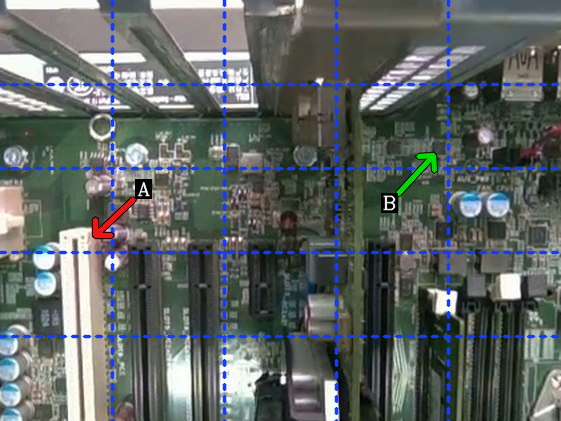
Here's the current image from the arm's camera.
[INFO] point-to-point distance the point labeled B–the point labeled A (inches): 4.7
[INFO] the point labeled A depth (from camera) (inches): 6.9
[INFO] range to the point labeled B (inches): 7.2
